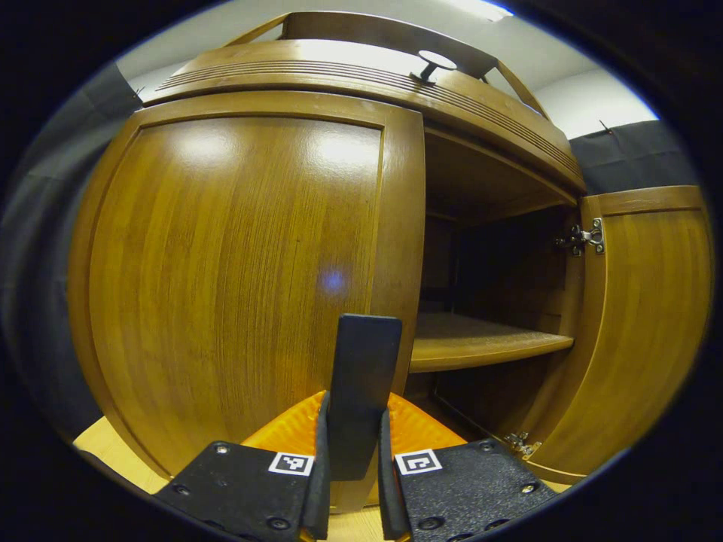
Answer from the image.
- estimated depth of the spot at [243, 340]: 0.136 m.
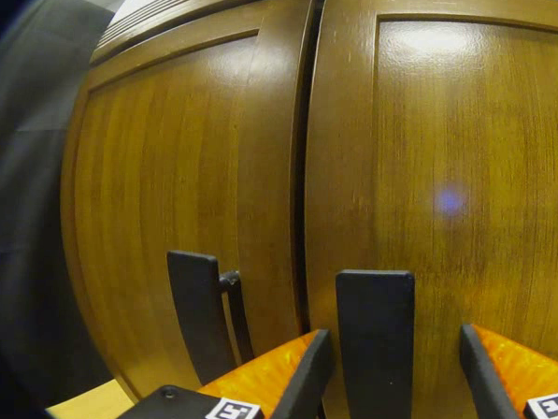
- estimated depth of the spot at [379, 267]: 0.141 m.
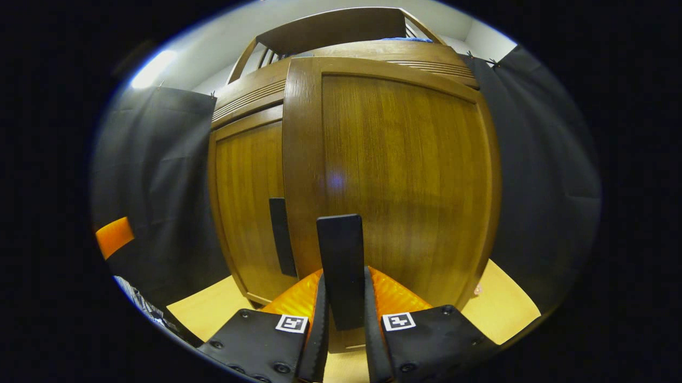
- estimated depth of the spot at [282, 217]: 0.245 m.
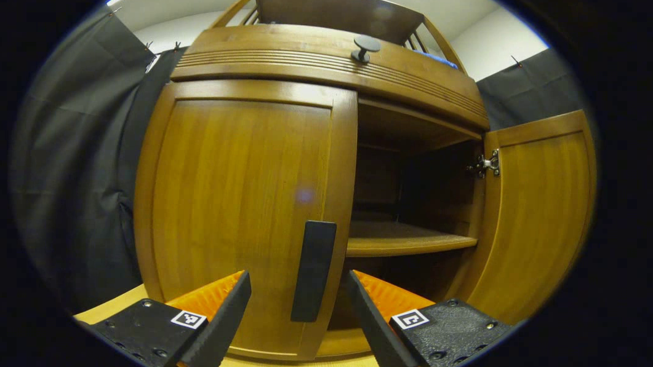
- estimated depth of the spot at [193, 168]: 0.191 m.
